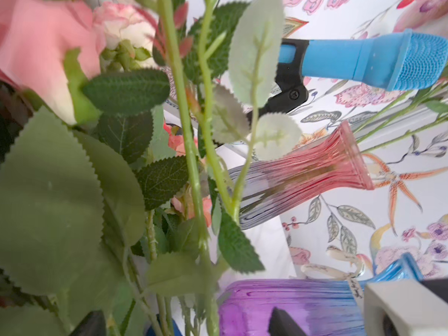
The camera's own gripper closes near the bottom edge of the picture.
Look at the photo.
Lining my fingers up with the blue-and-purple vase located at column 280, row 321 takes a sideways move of 3.1 cm to the right.
